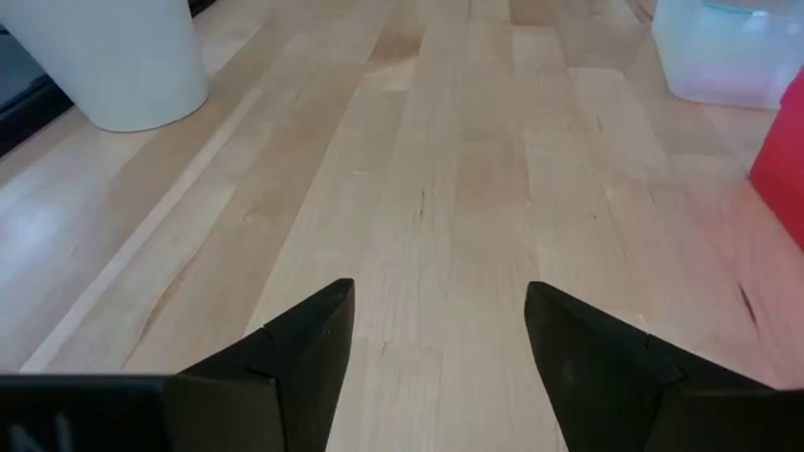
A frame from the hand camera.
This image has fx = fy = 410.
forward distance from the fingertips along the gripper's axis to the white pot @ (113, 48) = 200 mm.
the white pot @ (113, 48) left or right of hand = Left.
